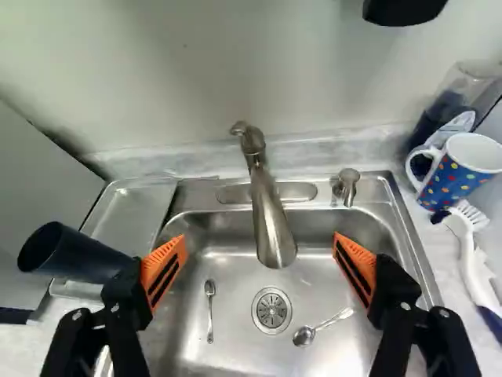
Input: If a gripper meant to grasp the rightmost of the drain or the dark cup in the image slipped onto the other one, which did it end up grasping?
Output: The dark cup.
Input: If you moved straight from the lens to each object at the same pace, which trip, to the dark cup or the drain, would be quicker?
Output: The dark cup.
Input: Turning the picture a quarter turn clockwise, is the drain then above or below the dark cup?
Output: Below.
